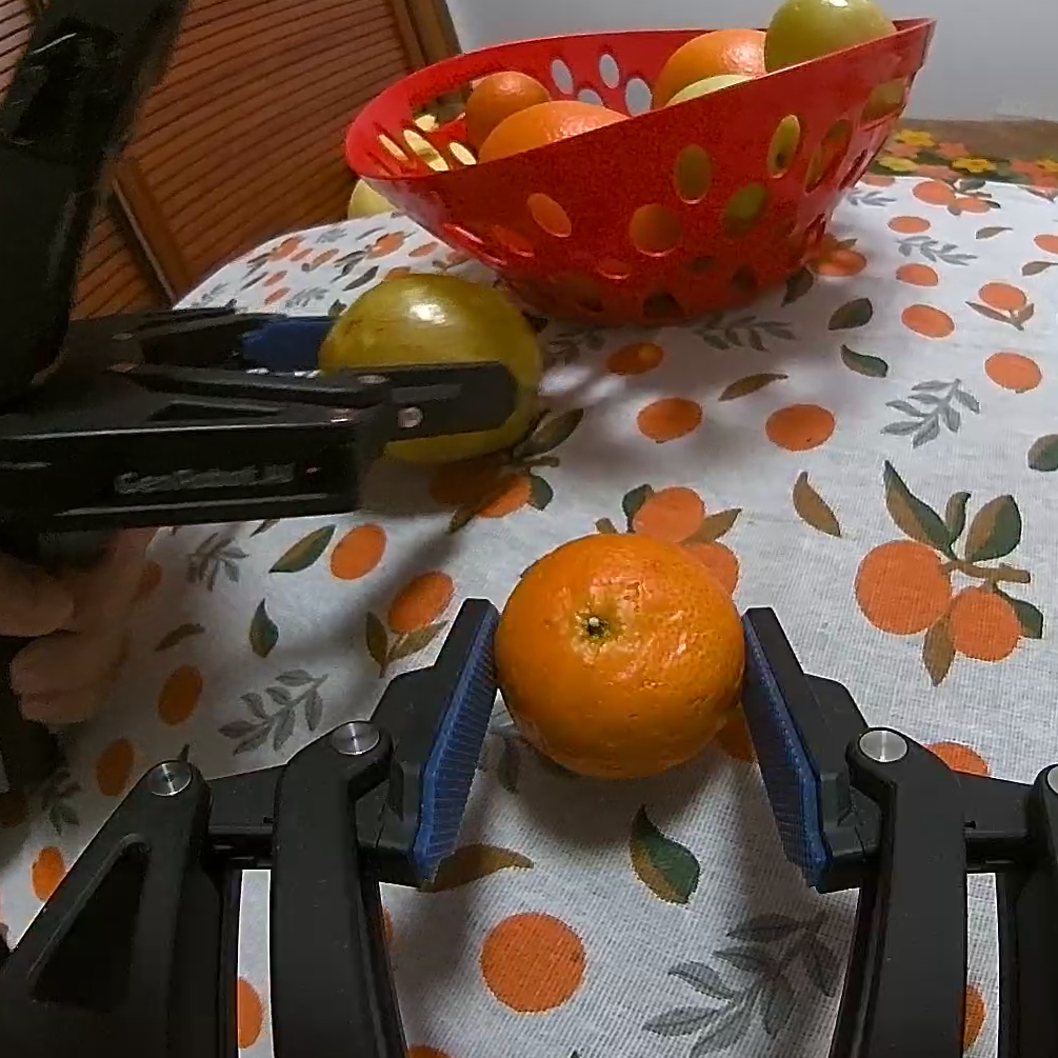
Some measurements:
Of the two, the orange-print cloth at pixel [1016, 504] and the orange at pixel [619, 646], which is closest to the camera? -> the orange
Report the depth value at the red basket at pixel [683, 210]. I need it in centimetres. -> 17.4 cm
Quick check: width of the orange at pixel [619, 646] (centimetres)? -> 4.3 cm
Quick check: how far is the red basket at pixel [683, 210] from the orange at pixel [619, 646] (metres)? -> 0.125 m
